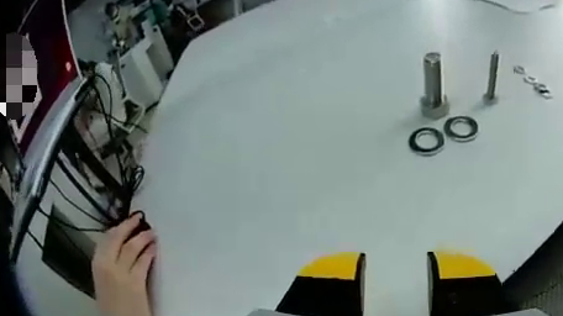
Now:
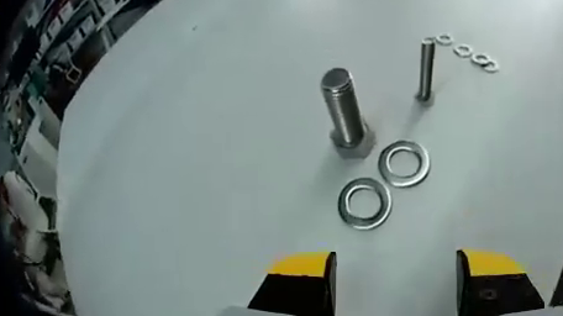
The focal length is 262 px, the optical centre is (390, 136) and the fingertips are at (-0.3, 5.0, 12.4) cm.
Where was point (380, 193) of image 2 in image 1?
[440, 139]
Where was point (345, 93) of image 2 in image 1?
[436, 66]
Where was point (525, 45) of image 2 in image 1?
out of view
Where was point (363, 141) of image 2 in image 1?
[440, 107]
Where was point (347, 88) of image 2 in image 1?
[438, 64]
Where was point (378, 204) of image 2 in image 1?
[436, 143]
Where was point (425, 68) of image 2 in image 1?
[492, 73]
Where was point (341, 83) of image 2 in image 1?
[435, 59]
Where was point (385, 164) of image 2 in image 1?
[449, 125]
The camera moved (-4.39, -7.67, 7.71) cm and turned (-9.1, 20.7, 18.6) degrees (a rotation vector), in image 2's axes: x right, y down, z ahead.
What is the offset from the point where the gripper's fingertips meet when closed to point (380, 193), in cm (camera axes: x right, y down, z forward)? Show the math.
Same point in image 1: (440, 139)
Lens distortion: small
Without the rotation = (440, 139) rotated by (9.1, -20.7, -18.6) degrees = (337, 97)
Shift in y = 97 - 193 = -96 px
Pixels from centre = 97 - 136 = -39 px
Depth = (focal length * move down - pixels from centre * move ahead) / shift = (262 * (-7.67) - (-39) * 7.71) / (-96) = (-2009.54 - (-300.69)) / (-96) = -1708.85 / (-96) = 17.8 cm
Right of the camera = (x - centre x) * depth / focal length = (380 - 390) * 17.8 / 262 = -0.7 cm
Down from the camera = (y - centre y) * depth / focal length = (193 - 136) * 17.8 / 262 = 3.9 cm
Offset = (right, down, depth) - fingertips = (-0.7, 3.9, 17.8) - (-0.3, 5.0, 12.4) = (-0.4, -1.1, 5.4) cm
Would closing now pinch that exact spot? no
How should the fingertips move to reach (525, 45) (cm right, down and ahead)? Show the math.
Same point in image 1: out of view, so can't triangulate
Estimated depth: about 26.3 cm
Right of the camera: about 15.7 cm
Down from the camera: about -10.7 cm
Offset = (right, down, depth) - fingertips = (15.7, -10.7, 26.3) - (-0.3, 5.0, 12.4) = (16.0, -15.7, 13.9) cm
Would closing now pinch that exact spot? no
